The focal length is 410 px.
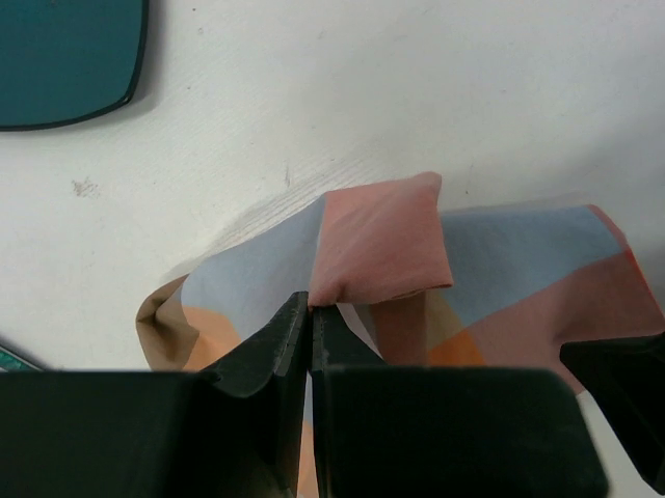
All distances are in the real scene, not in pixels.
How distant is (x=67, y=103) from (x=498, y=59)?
28.3 centimetres

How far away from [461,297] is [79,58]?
296mm

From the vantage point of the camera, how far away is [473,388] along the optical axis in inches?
1.31

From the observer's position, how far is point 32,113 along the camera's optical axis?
0.272m

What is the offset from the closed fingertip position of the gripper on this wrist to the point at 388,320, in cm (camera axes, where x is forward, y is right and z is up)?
(9.4, 4.1, -2.2)

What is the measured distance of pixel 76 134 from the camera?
28.8cm

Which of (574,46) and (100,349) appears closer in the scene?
(574,46)

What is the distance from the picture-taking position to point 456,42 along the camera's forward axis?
25.4 cm

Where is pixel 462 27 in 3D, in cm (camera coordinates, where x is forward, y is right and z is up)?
(25.3, 8.5, 14.4)

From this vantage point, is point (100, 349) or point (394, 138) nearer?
point (394, 138)

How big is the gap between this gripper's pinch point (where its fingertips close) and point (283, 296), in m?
0.070

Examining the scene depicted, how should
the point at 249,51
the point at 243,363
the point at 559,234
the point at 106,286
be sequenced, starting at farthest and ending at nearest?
the point at 106,286 → the point at 249,51 → the point at 559,234 → the point at 243,363

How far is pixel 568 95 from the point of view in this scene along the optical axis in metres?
0.249

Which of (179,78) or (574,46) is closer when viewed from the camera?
(574,46)

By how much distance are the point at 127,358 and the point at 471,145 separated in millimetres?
282

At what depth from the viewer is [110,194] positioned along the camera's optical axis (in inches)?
11.35

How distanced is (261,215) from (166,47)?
5.25 inches

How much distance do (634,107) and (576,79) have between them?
0.039 meters

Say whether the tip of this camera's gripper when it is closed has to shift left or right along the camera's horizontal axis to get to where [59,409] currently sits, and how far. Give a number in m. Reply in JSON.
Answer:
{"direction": "left", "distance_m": 0.016}

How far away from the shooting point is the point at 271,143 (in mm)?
272

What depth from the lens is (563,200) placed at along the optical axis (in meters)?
0.254

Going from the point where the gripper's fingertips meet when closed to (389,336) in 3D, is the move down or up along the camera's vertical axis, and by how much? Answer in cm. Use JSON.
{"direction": "down", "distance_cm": 3.2}

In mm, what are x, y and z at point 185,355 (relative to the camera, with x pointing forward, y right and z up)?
(261, -92, -64)

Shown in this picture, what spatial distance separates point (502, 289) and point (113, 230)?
0.884 feet

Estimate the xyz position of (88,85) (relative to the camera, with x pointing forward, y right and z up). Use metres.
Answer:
(0.266, -0.158, 0.113)

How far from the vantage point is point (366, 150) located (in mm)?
265

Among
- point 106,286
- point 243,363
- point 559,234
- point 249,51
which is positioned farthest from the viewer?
point 106,286
